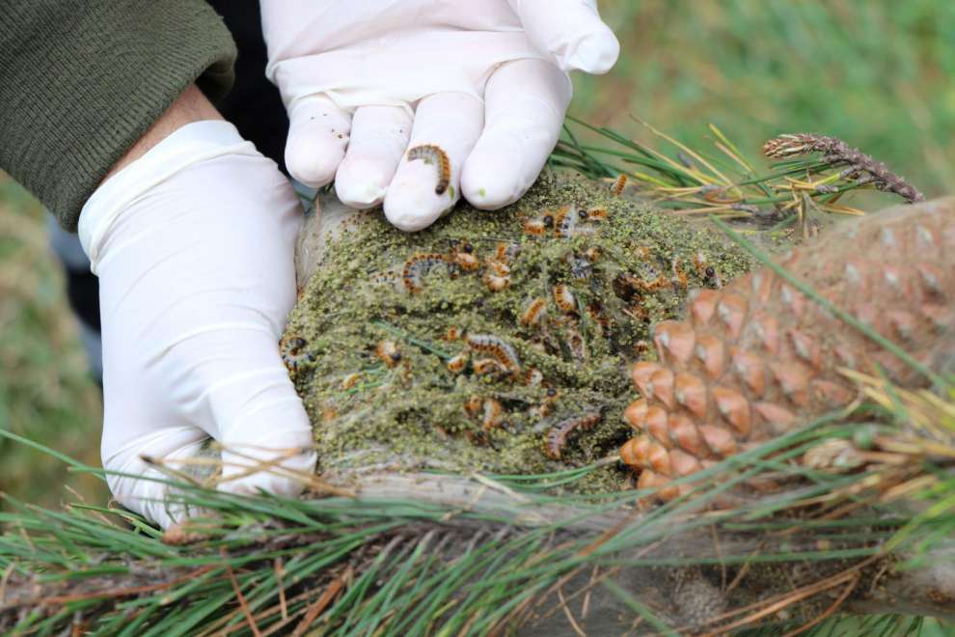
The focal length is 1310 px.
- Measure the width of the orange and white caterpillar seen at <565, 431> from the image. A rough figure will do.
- 5 millimeters
